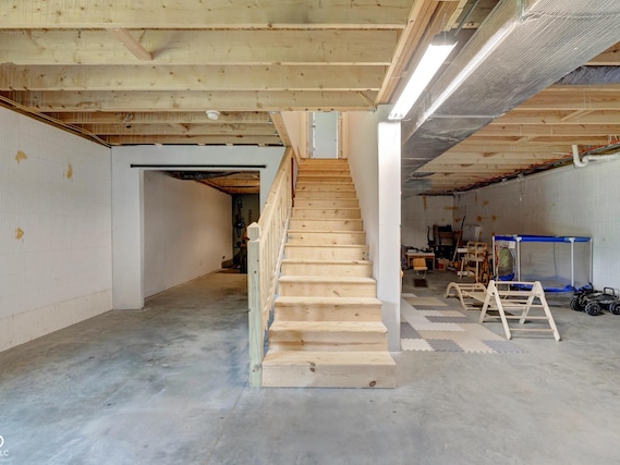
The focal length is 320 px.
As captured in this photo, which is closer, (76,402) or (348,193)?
(76,402)

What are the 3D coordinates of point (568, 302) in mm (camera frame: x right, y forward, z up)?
(4649, 5788, -1258)

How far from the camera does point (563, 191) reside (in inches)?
255

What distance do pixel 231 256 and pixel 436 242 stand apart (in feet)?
23.9

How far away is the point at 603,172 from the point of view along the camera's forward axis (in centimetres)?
553

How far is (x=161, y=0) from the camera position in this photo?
2072 millimetres

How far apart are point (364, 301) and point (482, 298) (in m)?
2.70

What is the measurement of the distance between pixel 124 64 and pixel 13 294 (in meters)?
2.93

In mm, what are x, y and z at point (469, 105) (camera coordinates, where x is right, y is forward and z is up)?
(1315, 2653, 1055)

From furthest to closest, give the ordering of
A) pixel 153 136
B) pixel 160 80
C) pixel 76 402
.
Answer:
1. pixel 153 136
2. pixel 160 80
3. pixel 76 402

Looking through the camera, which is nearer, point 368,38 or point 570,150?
point 368,38

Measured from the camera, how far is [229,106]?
11.6 ft

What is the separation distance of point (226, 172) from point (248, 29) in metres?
3.73

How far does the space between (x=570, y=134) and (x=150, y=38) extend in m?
5.33

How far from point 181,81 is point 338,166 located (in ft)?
12.7

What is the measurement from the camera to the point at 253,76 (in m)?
3.04

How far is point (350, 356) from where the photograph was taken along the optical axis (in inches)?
109

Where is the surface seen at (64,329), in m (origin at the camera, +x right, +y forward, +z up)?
(-3.25, 4.20, -1.29)

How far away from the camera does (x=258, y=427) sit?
2.10m

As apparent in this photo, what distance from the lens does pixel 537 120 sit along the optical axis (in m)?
4.06

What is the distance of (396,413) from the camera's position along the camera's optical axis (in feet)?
7.44

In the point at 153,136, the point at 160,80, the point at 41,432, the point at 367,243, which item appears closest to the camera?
the point at 41,432
